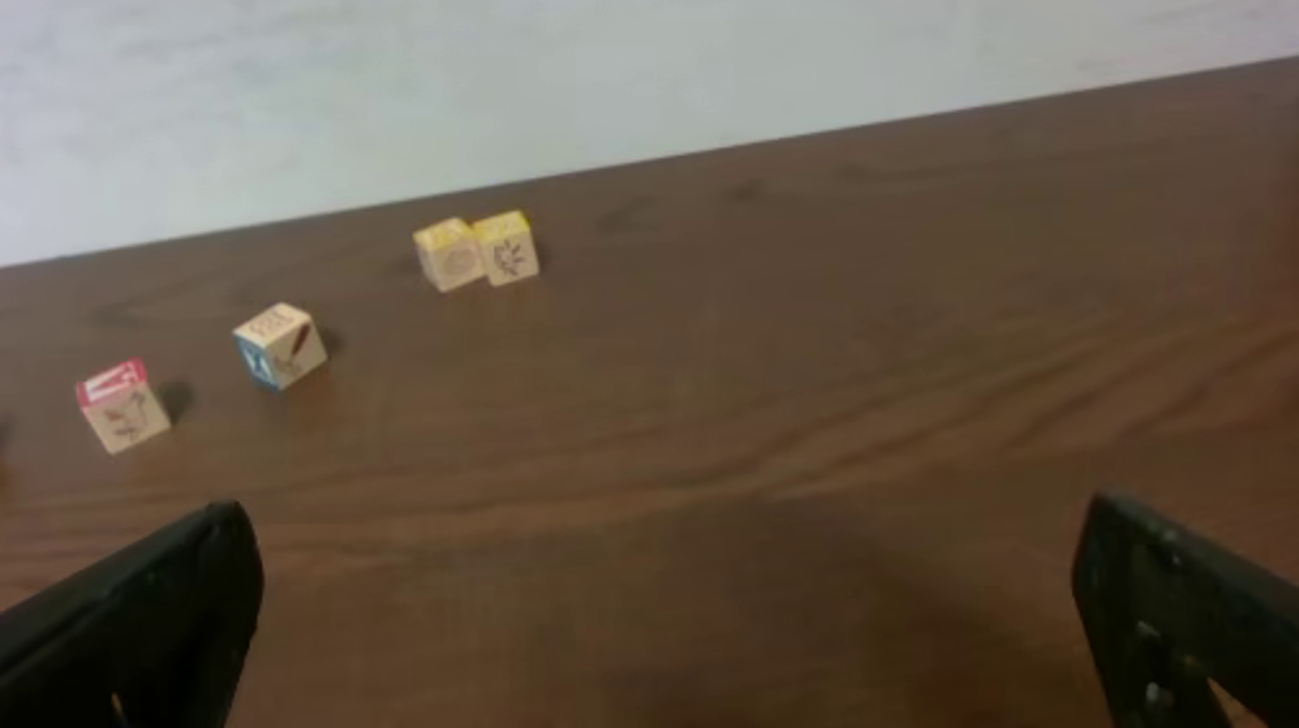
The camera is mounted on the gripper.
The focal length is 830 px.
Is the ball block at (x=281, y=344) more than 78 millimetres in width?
no
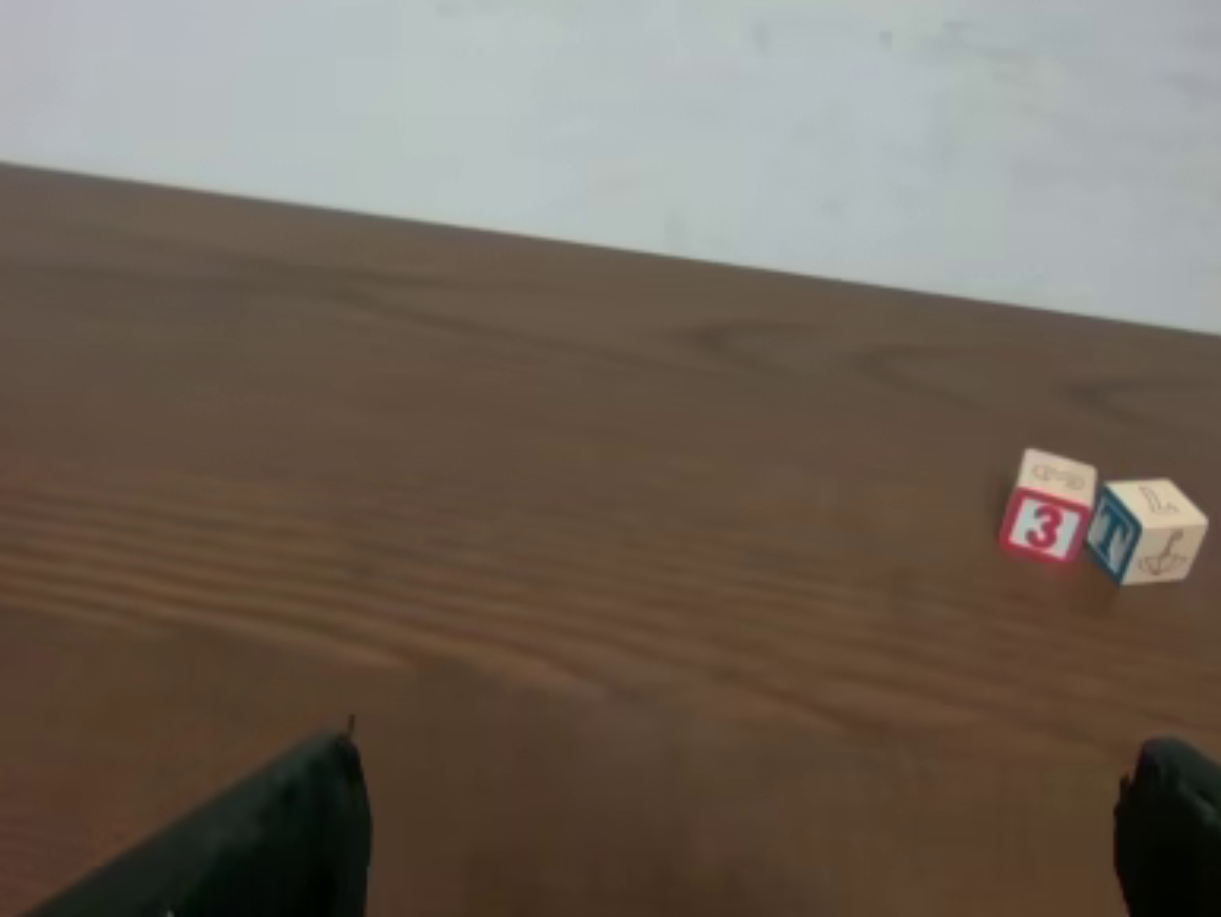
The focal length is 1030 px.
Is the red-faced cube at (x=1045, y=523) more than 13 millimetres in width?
yes
